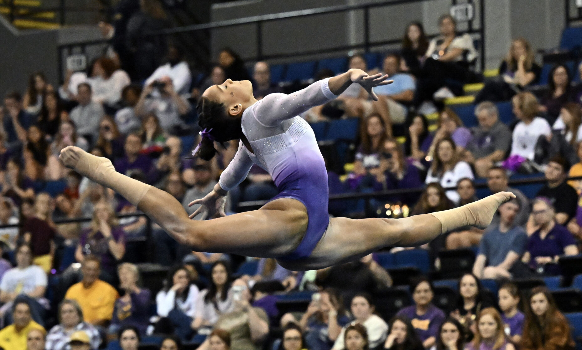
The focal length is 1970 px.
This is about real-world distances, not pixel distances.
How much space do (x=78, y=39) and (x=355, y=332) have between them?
15121mm

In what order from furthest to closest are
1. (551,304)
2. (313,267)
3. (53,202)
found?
(53,202)
(551,304)
(313,267)

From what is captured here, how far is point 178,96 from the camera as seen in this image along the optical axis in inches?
886

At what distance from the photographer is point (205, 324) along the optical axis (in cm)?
1653

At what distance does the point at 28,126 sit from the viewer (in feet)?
82.7

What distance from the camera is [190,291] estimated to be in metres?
16.8

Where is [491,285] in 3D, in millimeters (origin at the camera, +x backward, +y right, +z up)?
(-14906, 1513, -836)

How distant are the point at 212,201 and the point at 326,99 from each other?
2.10 metres

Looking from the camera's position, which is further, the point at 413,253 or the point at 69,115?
the point at 69,115

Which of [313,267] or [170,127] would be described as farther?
[170,127]

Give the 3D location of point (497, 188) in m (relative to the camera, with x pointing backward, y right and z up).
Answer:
(-15.30, 1.60, -0.11)

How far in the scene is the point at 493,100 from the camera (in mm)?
19281

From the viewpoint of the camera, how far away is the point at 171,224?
8.79 meters

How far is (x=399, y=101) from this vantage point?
65.7ft

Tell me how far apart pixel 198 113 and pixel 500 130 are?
27.4 ft

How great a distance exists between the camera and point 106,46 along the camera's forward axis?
27.0 metres

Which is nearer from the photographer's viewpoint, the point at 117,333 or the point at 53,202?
the point at 117,333

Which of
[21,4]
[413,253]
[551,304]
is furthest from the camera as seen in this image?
[21,4]

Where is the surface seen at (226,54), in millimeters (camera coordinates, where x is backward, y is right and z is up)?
(-21812, -712, 1328)

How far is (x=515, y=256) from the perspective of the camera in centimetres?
1499

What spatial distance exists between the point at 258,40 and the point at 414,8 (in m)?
2.35

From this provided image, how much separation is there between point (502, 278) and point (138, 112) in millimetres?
9096

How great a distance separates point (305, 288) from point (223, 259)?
828 millimetres
